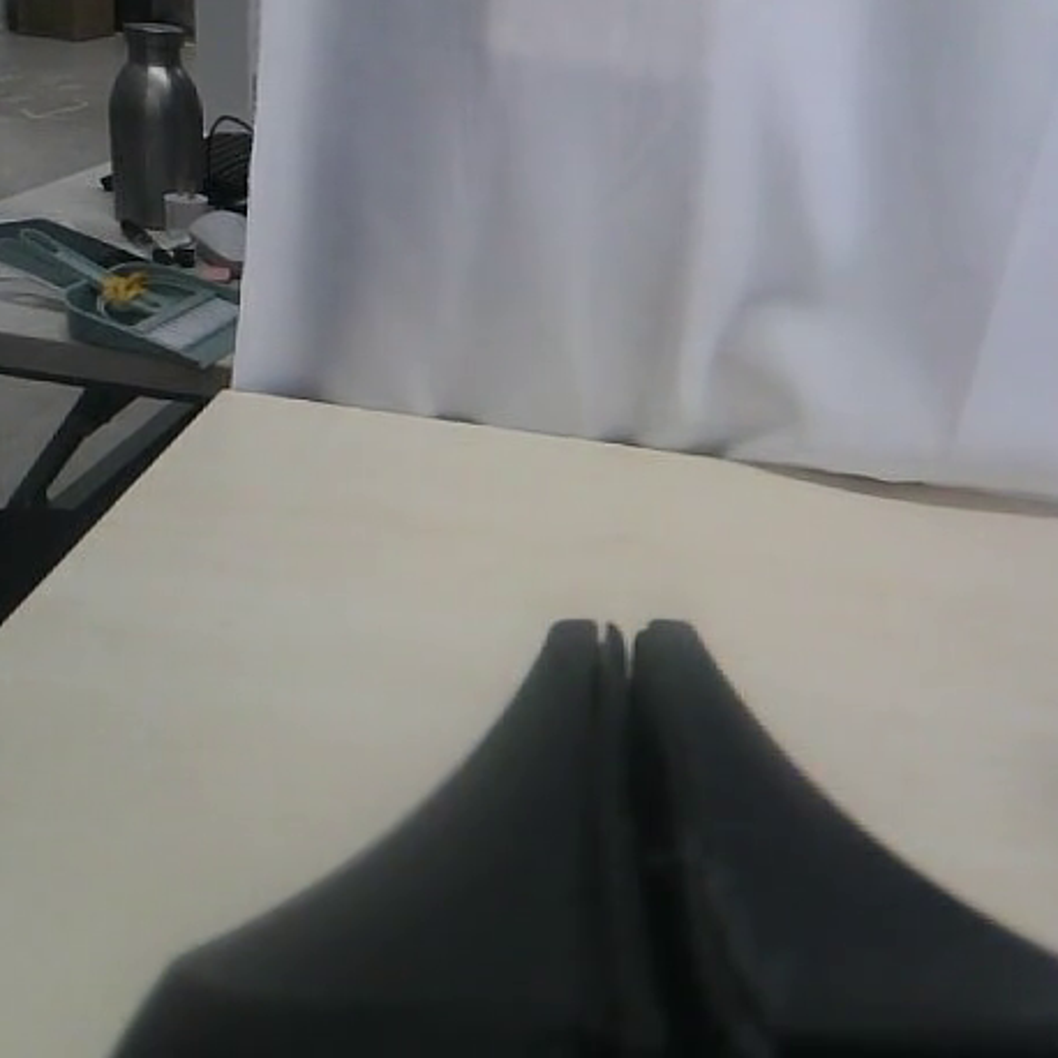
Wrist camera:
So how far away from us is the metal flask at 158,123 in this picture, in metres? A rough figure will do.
Roughly 0.98 metres.
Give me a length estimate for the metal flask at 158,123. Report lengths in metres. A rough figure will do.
Roughly 0.17 metres.
